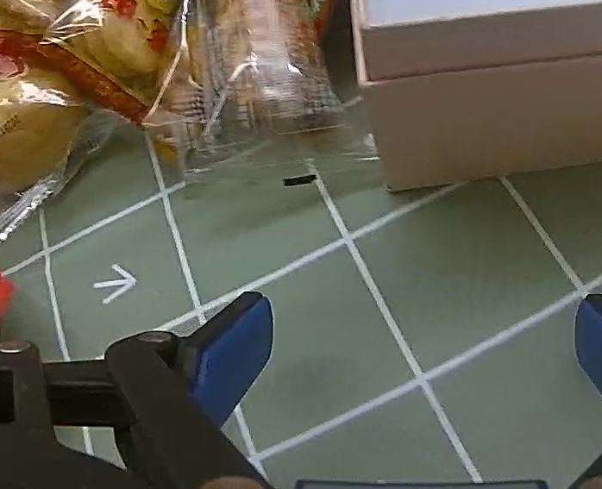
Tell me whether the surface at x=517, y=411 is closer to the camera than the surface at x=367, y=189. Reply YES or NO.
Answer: YES
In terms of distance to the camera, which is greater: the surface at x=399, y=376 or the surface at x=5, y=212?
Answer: the surface at x=5, y=212
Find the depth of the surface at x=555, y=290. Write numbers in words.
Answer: seven inches
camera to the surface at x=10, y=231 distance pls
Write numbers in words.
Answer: nine inches
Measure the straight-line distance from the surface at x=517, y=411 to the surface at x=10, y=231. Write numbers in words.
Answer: seven inches
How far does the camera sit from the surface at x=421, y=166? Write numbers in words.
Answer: seven inches
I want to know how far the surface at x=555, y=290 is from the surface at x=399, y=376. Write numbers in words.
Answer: two inches
